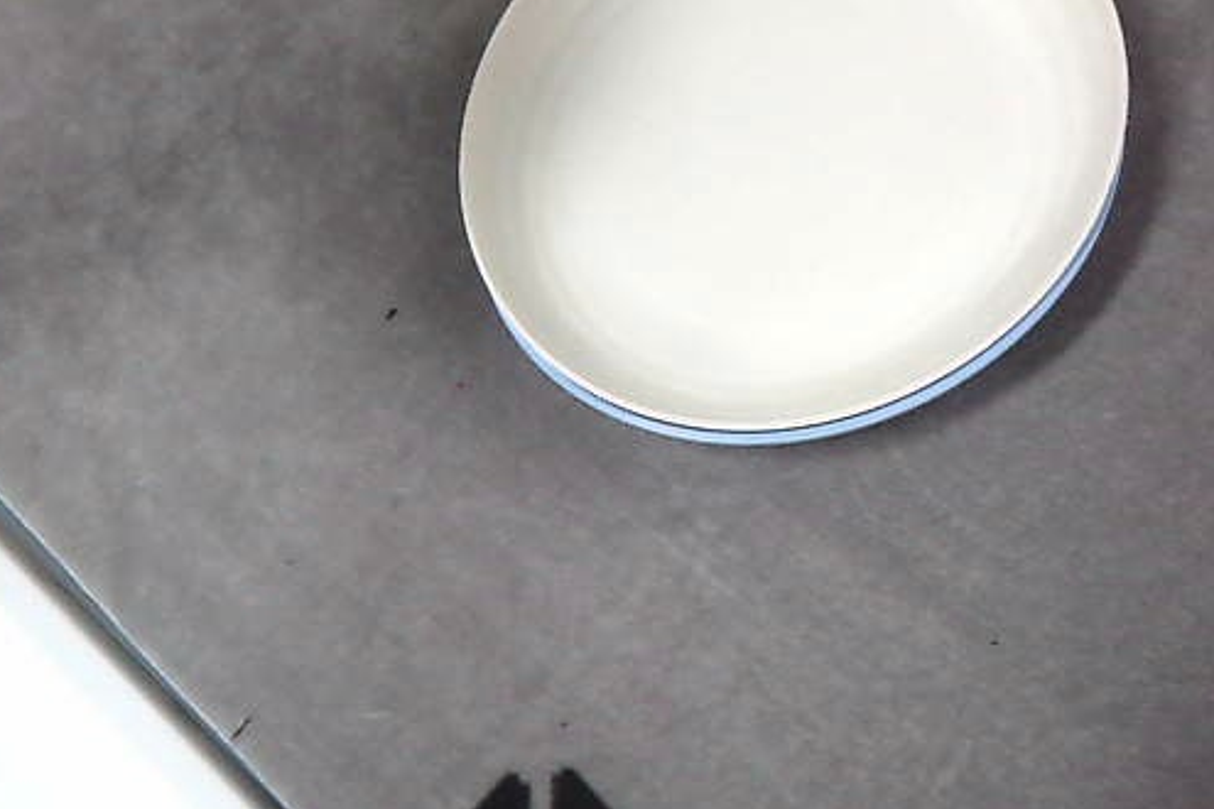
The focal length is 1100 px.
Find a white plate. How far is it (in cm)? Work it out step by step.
Location: (773, 192)
Edge pixels: (462, 199), (1107, 199)
Apparent size = 1107 - 462 = 645 px
Physical size ≈ 19.5 cm
Depth = focal length * physical size / apparent size = 1100 * 19.5 / 645 = 33.3 cm
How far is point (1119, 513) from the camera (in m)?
0.309
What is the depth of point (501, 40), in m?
0.382
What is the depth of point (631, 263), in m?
0.372
